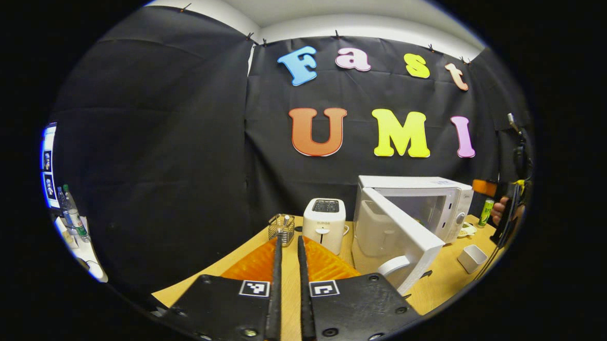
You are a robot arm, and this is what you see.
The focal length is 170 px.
Guess how far the white toaster at x=324, y=224 is from the lens. In mm, please. 397 millimetres
How much larger is the depth of pixel x=347, y=152 than that of pixel x=368, y=278? In mm, please. 745 millimetres
Find the distance between pixel x=225, y=199 and the camera. In mm, please. 725 millimetres
camera to pixel x=246, y=194 distance pls
In mm, please. 833 millimetres
Depth comparison between pixel x=165, y=203 and pixel x=324, y=242: which is farther? pixel x=165, y=203
Determine whether the microwave oven at x=415, y=206 or pixel x=238, y=65 is closer to the camera. the microwave oven at x=415, y=206
